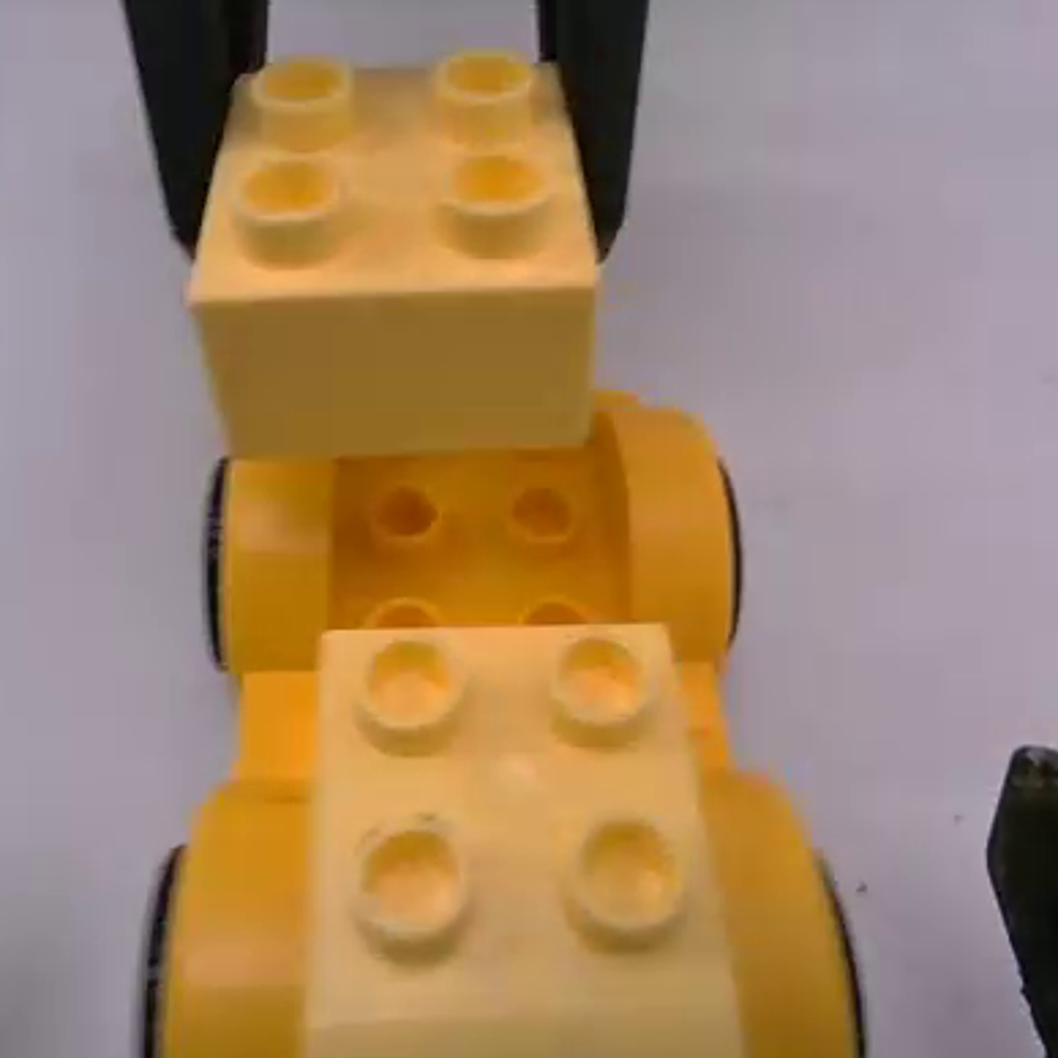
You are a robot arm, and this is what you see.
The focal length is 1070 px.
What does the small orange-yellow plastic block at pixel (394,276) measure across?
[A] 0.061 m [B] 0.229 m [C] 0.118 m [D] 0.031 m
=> D
